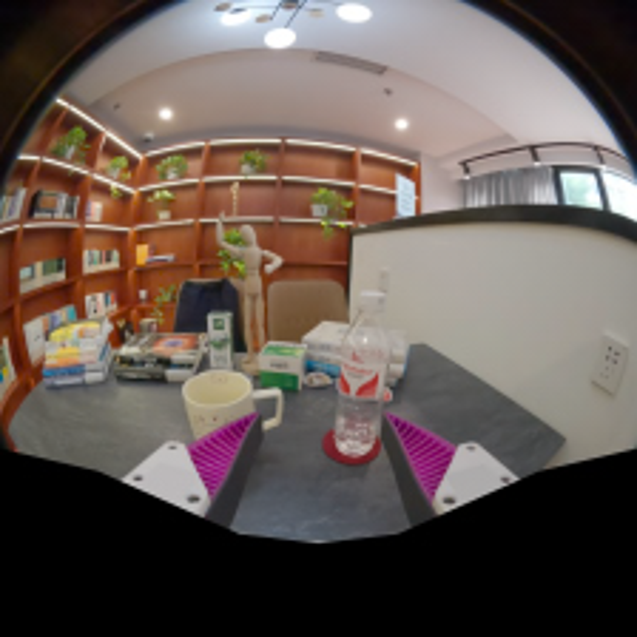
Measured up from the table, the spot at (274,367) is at 0.05 m.
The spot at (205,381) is 0.10 m above the table.
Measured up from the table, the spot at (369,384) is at 0.12 m.
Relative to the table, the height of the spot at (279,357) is 0.07 m.
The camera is 0.26 m above the table.
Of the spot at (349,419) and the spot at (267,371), the spot at (267,371) is lower.
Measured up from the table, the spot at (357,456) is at 0.00 m.
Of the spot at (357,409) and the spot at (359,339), the spot at (357,409) is lower.
